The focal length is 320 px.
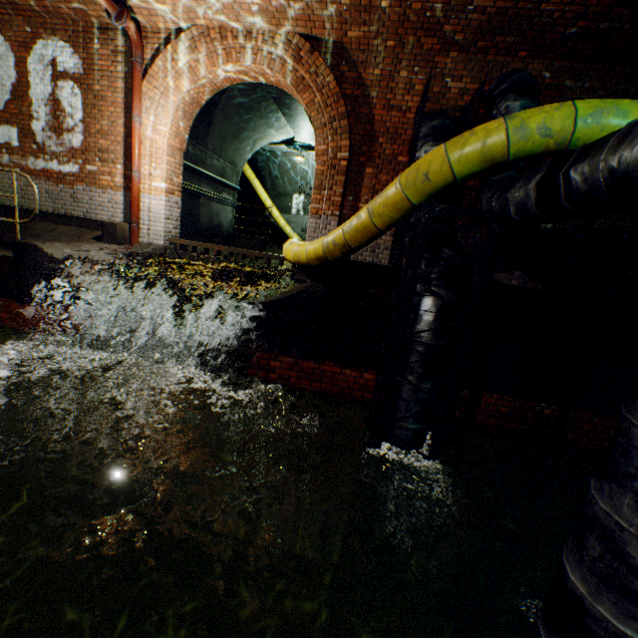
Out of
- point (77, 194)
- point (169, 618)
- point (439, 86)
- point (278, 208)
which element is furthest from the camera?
point (278, 208)

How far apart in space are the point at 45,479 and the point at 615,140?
9.17 m

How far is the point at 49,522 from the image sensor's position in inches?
223

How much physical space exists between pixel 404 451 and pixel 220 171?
10086mm

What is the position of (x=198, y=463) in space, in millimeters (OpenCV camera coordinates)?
(-2126, 2549, 5645)

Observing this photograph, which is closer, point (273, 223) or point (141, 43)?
point (141, 43)

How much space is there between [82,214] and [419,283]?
777 centimetres

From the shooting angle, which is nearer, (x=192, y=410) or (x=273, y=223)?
(x=192, y=410)

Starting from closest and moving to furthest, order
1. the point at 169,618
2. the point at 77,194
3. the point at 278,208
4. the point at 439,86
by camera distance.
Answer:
the point at 169,618 → the point at 439,86 → the point at 77,194 → the point at 278,208

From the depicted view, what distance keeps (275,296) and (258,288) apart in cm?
120

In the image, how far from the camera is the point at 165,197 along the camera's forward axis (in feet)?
22.7

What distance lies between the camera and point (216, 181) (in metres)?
10.3

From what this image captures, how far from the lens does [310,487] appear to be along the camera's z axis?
5.18 m

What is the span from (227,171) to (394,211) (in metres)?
9.06

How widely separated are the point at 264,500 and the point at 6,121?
963 cm

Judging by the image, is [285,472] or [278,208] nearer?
[285,472]

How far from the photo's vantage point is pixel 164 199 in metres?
6.91

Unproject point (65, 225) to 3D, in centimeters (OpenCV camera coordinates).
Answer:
(-564, -207, 710)

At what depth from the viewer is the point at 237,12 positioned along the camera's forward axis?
18.1 feet

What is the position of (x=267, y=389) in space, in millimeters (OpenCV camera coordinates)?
(-793, 1085, 4926)

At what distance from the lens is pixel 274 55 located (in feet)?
19.6

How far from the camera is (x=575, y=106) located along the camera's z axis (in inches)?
106

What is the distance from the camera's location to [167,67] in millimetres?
6156
